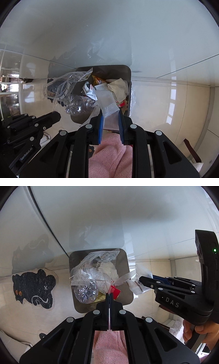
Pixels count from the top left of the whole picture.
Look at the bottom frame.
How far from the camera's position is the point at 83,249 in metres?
0.25

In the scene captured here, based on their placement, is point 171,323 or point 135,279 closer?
point 135,279

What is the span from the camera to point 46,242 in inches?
5.48

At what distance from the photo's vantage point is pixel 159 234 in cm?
17.3

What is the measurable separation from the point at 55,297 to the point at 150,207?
696 mm

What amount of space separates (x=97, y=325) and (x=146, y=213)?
15.6cm

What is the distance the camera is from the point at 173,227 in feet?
0.40

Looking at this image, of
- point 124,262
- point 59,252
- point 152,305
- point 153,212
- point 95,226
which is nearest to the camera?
point 153,212

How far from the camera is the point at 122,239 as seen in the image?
0.692 feet

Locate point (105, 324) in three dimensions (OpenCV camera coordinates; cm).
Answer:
(-0.4, 4.5, 6.5)

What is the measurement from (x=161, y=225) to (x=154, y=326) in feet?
0.57

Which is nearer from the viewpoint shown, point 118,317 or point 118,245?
point 118,317

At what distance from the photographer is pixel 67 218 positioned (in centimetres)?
9.1

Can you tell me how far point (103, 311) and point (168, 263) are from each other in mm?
1158

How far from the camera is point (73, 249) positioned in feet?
0.77

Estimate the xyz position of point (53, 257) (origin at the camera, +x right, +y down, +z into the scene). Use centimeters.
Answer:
(-21.9, -6.6, 27.3)

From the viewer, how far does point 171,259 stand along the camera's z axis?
0.91 metres
